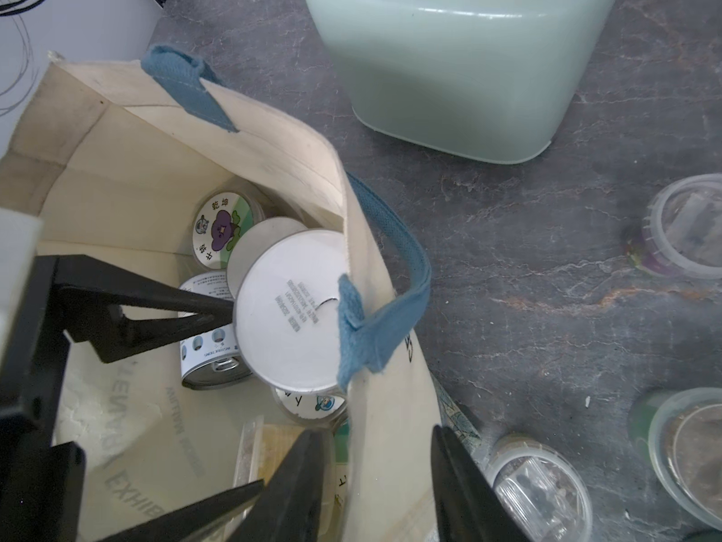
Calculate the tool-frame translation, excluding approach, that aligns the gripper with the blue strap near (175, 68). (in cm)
10.3 centimeters to the left, 10.5 centimeters up.
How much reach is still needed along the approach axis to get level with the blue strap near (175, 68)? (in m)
0.116 meters.
